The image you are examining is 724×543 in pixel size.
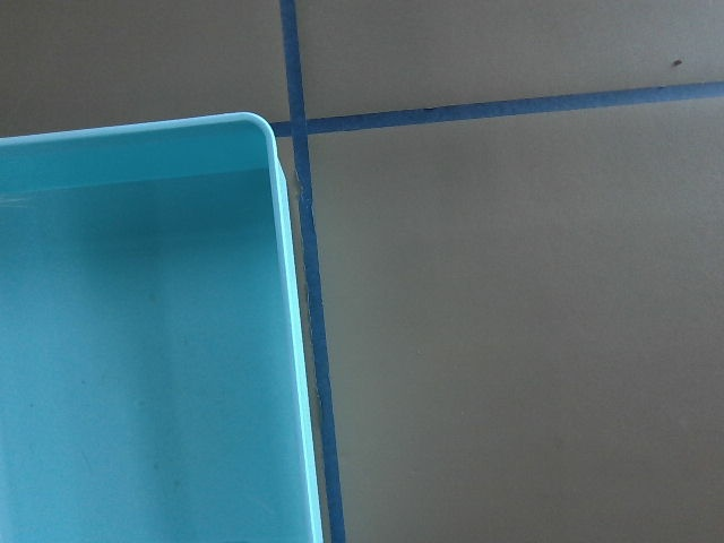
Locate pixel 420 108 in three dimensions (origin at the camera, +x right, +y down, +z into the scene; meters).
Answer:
(0.039, -0.110, 0.355)

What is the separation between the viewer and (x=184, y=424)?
36.1 cm

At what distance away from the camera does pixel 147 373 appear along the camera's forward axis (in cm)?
35.9

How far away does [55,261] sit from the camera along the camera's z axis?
0.354m

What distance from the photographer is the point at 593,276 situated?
0.362 metres

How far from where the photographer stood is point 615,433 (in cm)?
36.8

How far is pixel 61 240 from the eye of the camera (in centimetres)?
35.4

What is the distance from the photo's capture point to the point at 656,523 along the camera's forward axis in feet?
1.217

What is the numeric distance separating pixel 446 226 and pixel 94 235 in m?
0.239

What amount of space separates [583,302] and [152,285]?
0.973 ft

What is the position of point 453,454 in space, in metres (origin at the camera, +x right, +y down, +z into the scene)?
(0.063, 0.129, 0.367)

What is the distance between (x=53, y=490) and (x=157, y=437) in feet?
0.270

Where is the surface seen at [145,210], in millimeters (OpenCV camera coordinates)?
(-147, -40, 354)

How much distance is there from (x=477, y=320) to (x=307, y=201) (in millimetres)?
143

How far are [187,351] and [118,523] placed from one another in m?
0.131

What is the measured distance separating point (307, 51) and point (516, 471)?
1.062ft

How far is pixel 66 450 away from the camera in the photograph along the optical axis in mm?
360

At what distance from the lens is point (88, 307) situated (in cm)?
35.6
